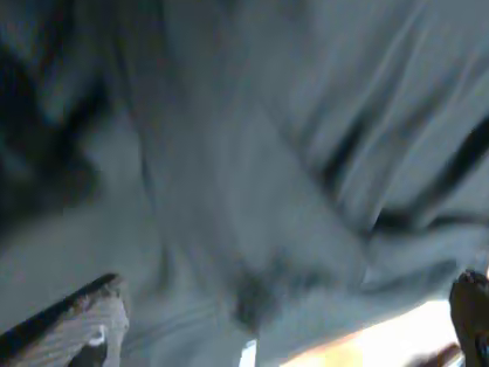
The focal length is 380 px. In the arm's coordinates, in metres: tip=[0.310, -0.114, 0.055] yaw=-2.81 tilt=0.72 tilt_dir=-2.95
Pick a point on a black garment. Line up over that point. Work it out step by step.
Black garment: pixel (323, 140)
Where the gripper would land: (168, 177)
Gap right in the image ~ 0.079 m
Gap up in the image ~ -0.012 m (measured in the arm's xy plane; from this camera angle, the point appears above the landing spot)
Image right, in the arm's axes = (cos(yaw), sin(yaw)) = (cos(-2.81), sin(-2.81)) = (-0.946, -0.326)
Image up, in the arm's axes = (-sin(yaw), cos(yaw)) = (0.326, -0.946)
Move = gap right * image right + gap up * image up = 0.079 * (-0.946, -0.326) + (-0.012) * (0.326, -0.946) = (-0.079, -0.014) m
Goal = tip + move = (0.310, -0.114) + (-0.079, -0.014) = (0.231, -0.128) m
Distance to move = sqrt((-0.079)**2 + (-0.014)**2) = 0.080 m
Already lined up (within 0.02 m)? 0.080 >= 0.02, so no
